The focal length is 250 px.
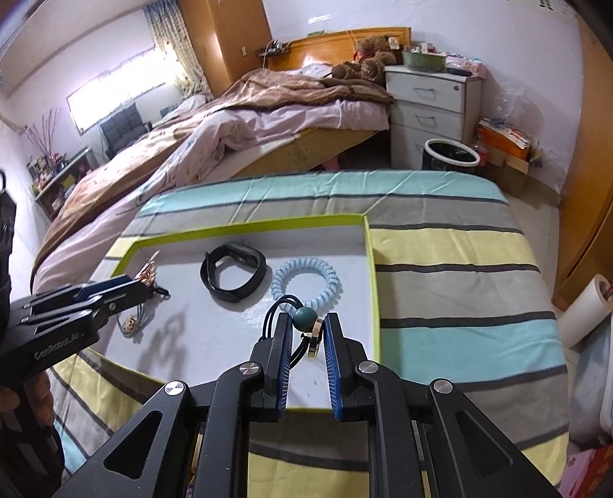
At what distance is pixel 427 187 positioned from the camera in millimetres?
260

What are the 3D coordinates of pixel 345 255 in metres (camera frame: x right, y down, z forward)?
(0.034, 0.005, 0.213)

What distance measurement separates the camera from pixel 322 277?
201mm

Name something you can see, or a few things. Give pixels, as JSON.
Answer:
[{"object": "black cord bracelet", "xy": [282, 311]}]

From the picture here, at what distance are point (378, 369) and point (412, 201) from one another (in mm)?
219

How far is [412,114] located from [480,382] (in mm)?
1162

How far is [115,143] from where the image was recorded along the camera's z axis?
5.743ft

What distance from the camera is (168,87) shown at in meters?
1.97

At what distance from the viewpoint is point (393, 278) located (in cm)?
18.9

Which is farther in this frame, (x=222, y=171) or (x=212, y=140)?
(x=222, y=171)

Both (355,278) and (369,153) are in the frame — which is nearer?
(355,278)

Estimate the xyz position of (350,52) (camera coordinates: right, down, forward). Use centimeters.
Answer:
(30.3, -137.5, 128.0)

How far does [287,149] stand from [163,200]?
557mm

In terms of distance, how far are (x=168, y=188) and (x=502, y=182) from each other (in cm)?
147.0

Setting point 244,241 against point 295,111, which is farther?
point 295,111

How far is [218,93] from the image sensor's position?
6.828 ft

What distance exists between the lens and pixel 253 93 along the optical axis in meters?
1.51

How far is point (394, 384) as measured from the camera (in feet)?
0.21
